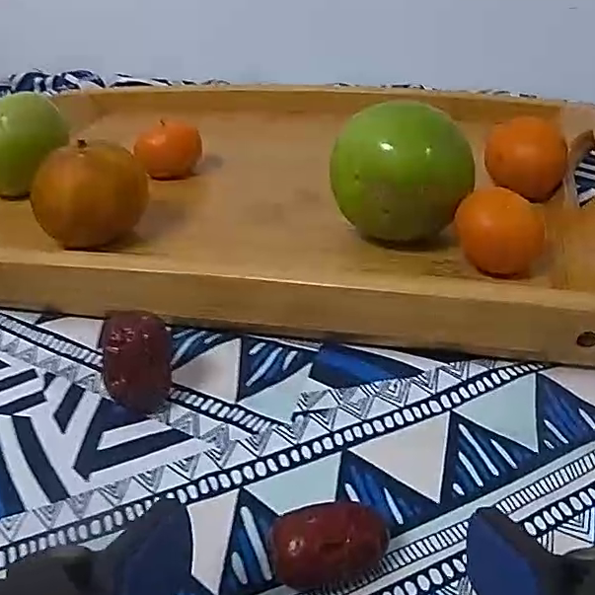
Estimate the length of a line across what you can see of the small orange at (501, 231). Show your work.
True size ≈ 3.4 cm
Opposite edges: (457, 231), (544, 231)
Apparent size = 544 - 457 = 87 px
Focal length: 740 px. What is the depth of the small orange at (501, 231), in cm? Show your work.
Depth = focal length · true size / apparent size = 740 · 3.4 / 87 = 28.9 cm
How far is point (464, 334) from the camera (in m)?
0.246
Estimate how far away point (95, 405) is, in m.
0.242
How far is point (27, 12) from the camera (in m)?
0.689
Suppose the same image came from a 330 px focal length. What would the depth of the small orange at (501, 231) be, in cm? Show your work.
Depth = focal length · true size / apparent size = 330 · 3.4 / 87 = 12.9 cm
